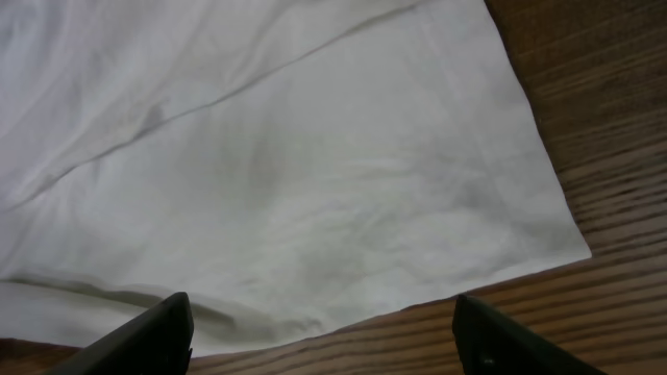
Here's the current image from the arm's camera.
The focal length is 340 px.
Is the spot at pixel x=163, y=247 nearer than 0.48 m to the camera or not? True or false?
True.
Is the spot at pixel x=332, y=100 nearer than 0.09 m to the camera or not? True or false?
False.
Is the spot at pixel x=245, y=67 nearer than 0.1 m to the camera or not? True or false?
False.
Is the spot at pixel x=572, y=284 nearer than 0.3 m to the camera or not? True or false?
True.
Is the spot at pixel x=544, y=313 nearer than 0.08 m to the camera or not? True or false?
False.
Is the spot at pixel x=578, y=44 nearer than 0.2 m to the camera or not? True or false?
True.
